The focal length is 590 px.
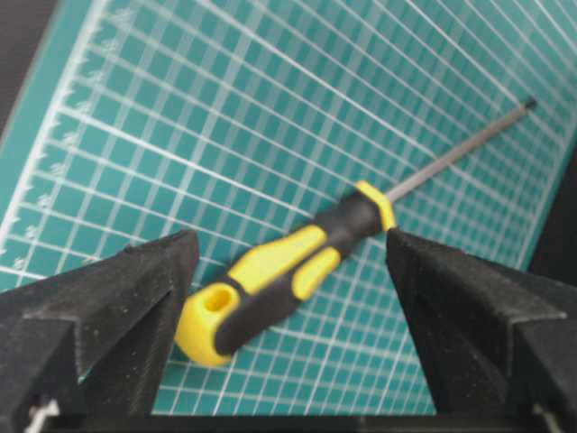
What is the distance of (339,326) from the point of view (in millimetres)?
257

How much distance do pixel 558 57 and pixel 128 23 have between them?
0.230 metres

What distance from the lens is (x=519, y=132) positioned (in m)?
0.297

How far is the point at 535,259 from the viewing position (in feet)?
1.125

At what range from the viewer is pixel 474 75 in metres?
0.266

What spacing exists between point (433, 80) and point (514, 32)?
0.057 m

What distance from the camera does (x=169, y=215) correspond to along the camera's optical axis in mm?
194

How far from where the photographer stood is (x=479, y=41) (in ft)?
0.855

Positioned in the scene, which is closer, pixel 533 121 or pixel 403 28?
pixel 403 28

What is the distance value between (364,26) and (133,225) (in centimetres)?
11.4

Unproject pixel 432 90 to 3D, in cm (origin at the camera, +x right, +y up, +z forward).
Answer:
(6.3, 5.8, 25.2)

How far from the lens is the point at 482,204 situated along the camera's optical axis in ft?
0.968

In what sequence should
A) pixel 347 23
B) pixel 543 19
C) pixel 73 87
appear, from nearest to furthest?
pixel 73 87 < pixel 347 23 < pixel 543 19

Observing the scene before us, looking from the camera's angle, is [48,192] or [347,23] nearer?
[48,192]

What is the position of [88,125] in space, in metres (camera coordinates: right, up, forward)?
(-0.057, 0.029, 0.171)

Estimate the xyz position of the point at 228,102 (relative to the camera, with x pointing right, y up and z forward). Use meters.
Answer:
(-0.019, 0.041, 0.196)

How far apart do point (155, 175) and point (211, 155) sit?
0.068ft

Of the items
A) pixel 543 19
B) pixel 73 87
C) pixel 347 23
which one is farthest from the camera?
pixel 543 19

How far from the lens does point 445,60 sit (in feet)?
0.827

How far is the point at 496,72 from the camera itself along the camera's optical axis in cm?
27.4

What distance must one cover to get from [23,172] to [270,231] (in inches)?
3.51

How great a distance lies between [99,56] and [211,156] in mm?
49

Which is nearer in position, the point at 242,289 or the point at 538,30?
the point at 242,289
